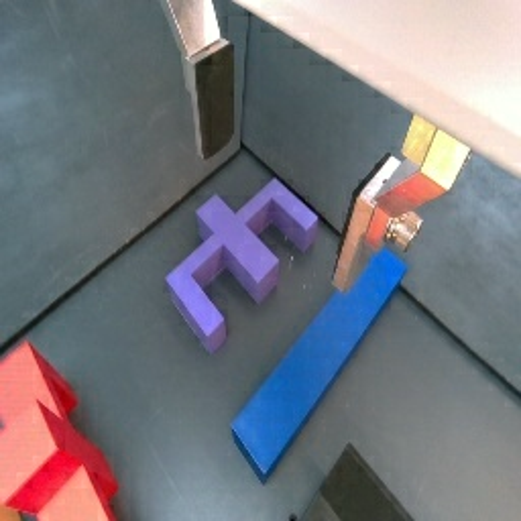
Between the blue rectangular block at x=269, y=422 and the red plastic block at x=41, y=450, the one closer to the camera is the red plastic block.
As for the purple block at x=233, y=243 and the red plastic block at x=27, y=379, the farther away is the purple block.
